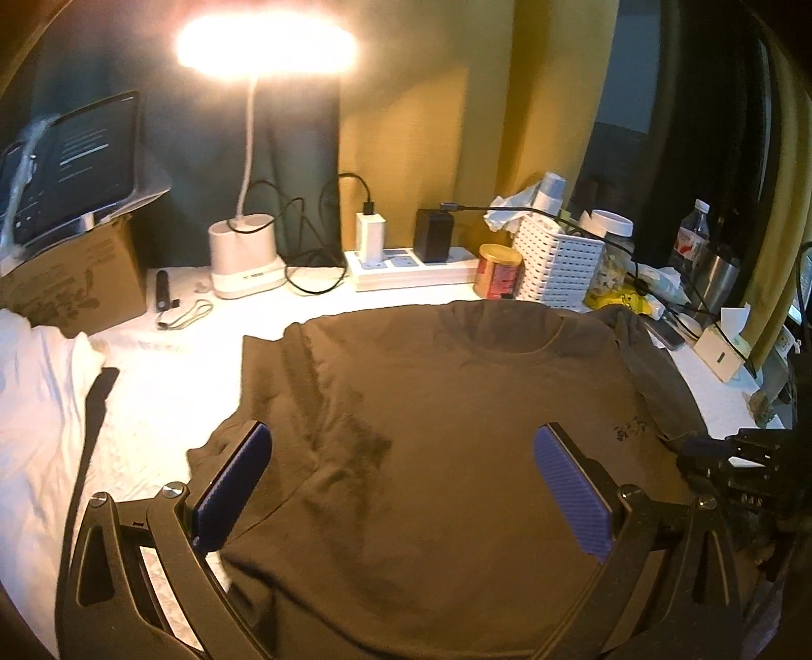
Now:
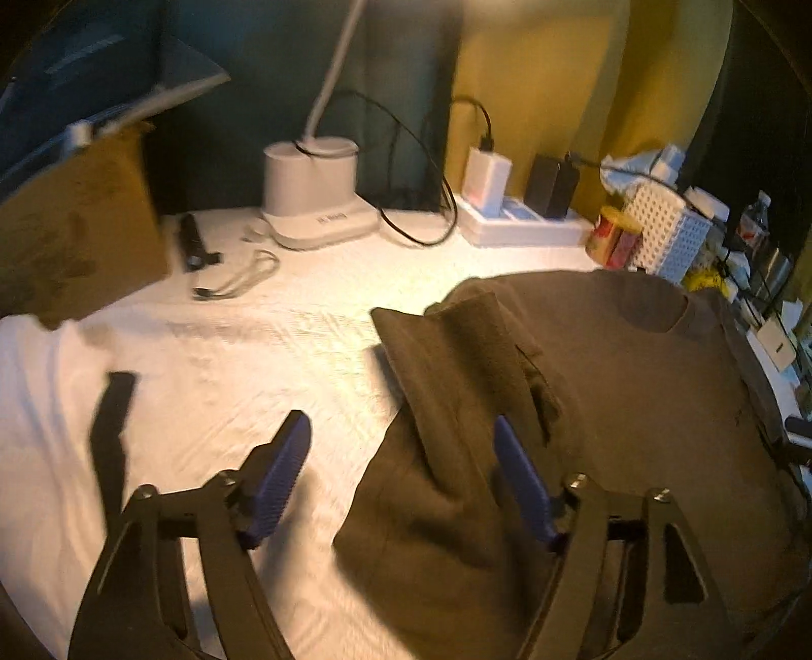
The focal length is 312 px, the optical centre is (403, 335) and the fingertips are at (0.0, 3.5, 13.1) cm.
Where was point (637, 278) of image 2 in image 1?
[499, 305]
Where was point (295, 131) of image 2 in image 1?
[230, 212]
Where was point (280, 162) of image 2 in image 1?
[217, 237]
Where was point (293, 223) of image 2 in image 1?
[226, 280]
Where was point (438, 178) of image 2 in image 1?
[337, 240]
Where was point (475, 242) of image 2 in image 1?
[355, 289]
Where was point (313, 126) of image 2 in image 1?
[241, 208]
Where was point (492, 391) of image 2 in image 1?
[299, 402]
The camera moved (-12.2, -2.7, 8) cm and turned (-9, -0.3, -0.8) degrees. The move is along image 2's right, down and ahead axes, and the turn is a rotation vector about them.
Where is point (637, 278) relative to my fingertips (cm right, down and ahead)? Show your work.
Same point in image 1: (499, 305)
Lens distortion: too large to triangulate
Depth by eye ≈ 23.8 cm
Right of the camera ≈ 22.9 cm
Down from the camera ≈ -5.6 cm
From the fingertips = (right, down, depth) - fingertips = (22.9, -5.6, 23.8) - (0.0, 3.5, 13.1) = (22.9, -9.1, 10.7) cm
Between the fingers? no
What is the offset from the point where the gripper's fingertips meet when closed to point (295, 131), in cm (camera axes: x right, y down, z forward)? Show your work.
Same point in image 1: (230, 212)
Lens distortion: too large to triangulate
Depth by eye ≈ 23.3 cm
Right of the camera ≈ -10.1 cm
Down from the camera ≈ -19.0 cm
From the fingertips = (right, down, depth) - fingertips = (-10.1, -19.0, 23.3) - (0.0, 3.5, 13.1) = (-10.1, -22.5, 10.2) cm
Between the fingers? no
